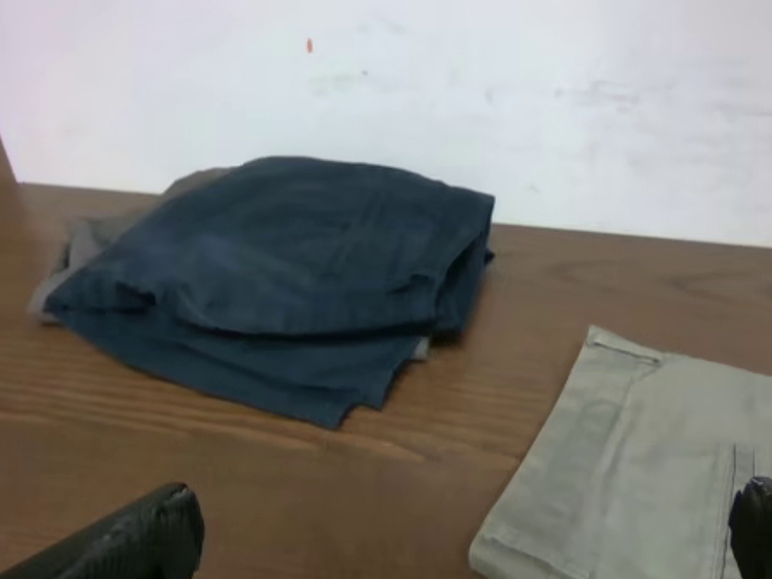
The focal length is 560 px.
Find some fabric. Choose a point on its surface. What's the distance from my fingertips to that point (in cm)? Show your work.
Where the fingertips would meet: pixel (462, 510), depth ≈ 9.5 cm
Fabric: pixel (275, 287), depth ≈ 38.9 cm
Forward = object depth - fingertip depth = 38.9 - 9.5 = 29.4 cm
Right of the fingertips ≈ -13.3 cm
Down from the fingertips ≈ -5.0 cm
Straight-line distance = √(forward² + right² + down²) = √(29.4² + (-13.3)² + (-5.0)²) = 32.7 cm
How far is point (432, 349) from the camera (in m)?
0.412
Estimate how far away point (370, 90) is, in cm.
55.9
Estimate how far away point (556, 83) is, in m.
0.540
